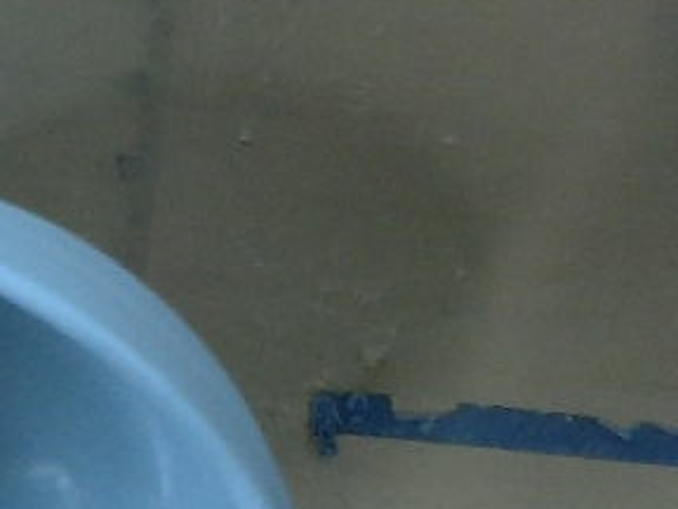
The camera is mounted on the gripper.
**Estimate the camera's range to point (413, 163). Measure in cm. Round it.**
24 centimeters.

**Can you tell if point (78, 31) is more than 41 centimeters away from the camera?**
No.

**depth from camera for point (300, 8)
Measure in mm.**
Roughly 236 millimeters from the viewpoint.

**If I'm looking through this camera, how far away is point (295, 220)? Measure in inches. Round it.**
The camera is 10 inches from point (295, 220).

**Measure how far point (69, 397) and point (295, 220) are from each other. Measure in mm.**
They're about 66 millimeters apart.

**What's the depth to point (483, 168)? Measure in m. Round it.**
Looks like 0.25 meters.

